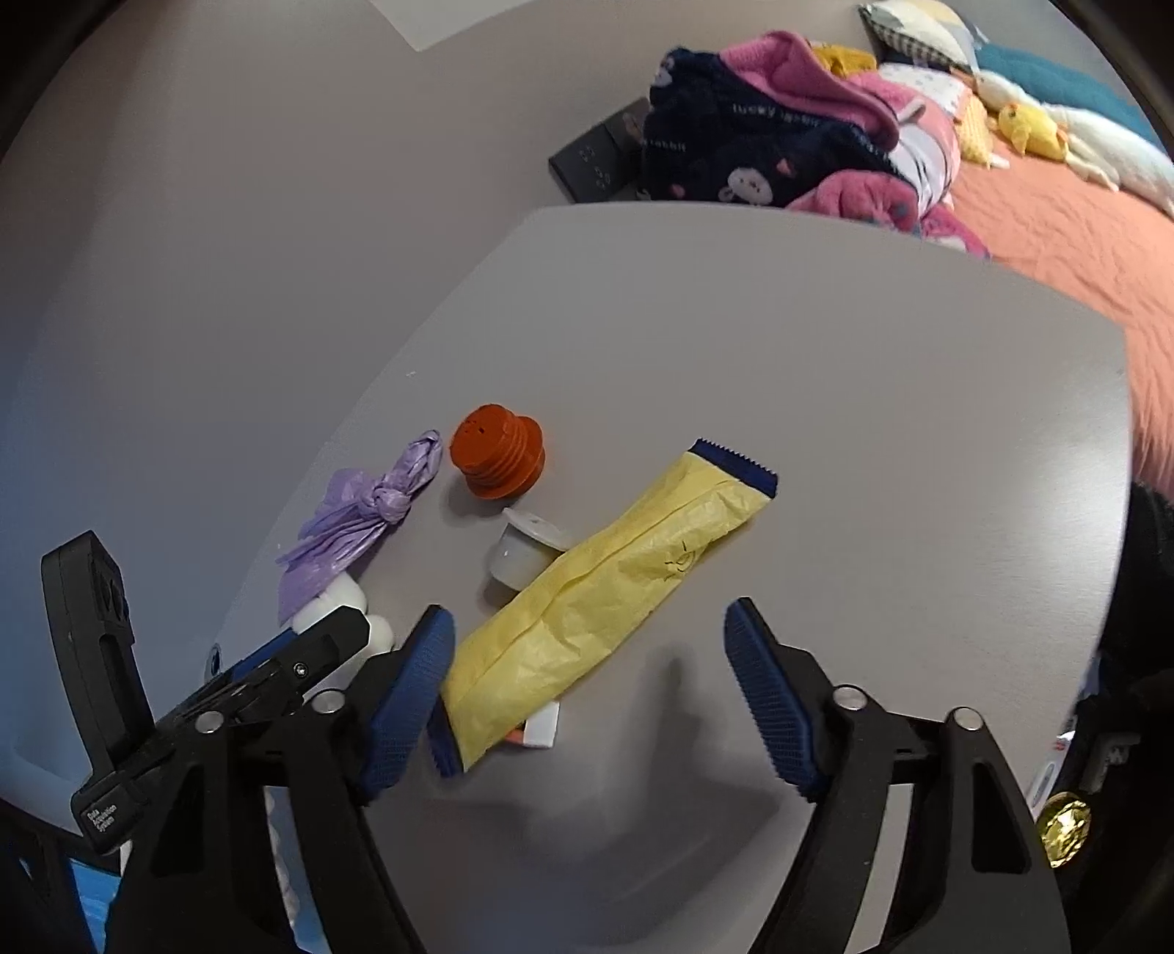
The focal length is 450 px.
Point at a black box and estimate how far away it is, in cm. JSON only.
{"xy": [599, 158], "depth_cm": 39.9}
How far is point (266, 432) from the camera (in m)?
0.323
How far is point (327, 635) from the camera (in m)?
0.143
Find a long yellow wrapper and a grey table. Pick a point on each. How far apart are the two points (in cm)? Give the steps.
Long yellow wrapper: pixel (610, 580), depth ~ 14.1 cm
Grey table: pixel (881, 412), depth ~ 14.7 cm
Difference across the image ~ 12.3 cm
Depth difference = 14.7 - 14.1 = 0.6 cm
Straight-line distance = sqrt(difference across the image**2 + depth difference**2) = sqrt(12.3**2 + 0.6**2) = 12.3 cm
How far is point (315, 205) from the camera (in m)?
0.262
